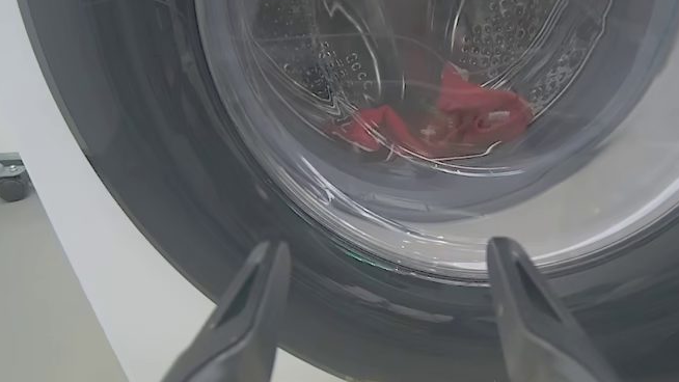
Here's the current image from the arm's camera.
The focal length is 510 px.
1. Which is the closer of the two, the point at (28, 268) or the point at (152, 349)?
The point at (152, 349)
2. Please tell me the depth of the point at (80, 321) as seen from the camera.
27.4 inches
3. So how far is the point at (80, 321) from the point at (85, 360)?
2.7 inches
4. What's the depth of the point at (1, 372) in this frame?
25.2 inches
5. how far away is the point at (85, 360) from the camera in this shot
25.4 inches
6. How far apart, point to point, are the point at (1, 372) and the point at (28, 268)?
7.2 inches
